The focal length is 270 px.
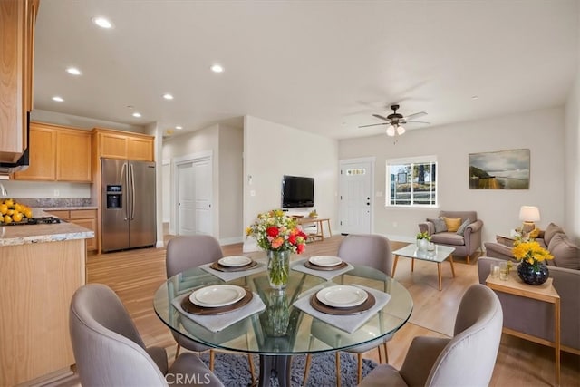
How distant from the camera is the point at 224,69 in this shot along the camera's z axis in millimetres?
3285

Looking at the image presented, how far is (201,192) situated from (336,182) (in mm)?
3663

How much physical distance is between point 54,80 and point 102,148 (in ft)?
5.21

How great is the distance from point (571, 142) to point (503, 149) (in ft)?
4.02

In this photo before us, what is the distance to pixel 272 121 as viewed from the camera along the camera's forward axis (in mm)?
5723

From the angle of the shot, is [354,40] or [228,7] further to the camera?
[354,40]

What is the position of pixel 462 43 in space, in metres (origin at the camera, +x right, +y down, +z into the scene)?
(1.73, -1.50, 2.67)

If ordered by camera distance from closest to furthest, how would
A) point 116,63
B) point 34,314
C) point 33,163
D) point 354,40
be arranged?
point 34,314, point 354,40, point 116,63, point 33,163

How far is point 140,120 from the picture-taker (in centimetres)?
561

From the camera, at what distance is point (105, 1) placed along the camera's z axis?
2.11 m

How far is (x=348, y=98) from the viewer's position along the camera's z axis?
427 centimetres

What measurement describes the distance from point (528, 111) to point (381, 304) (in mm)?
5774

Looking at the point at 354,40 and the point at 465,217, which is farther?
the point at 465,217

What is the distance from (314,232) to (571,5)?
5.71m

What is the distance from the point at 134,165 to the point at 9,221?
9.87 ft

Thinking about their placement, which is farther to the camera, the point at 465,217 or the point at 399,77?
the point at 465,217

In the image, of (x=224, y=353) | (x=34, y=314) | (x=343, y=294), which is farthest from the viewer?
(x=224, y=353)

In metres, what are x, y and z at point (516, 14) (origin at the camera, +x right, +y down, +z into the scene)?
(1.90, -1.51, 2.25)

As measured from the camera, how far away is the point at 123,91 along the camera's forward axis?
3990mm

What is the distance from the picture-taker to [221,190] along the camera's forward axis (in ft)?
19.4

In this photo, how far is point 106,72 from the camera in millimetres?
3332

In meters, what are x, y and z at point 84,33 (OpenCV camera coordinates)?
(-1.95, -1.51, 2.54)

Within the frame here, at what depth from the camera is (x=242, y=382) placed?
170 centimetres
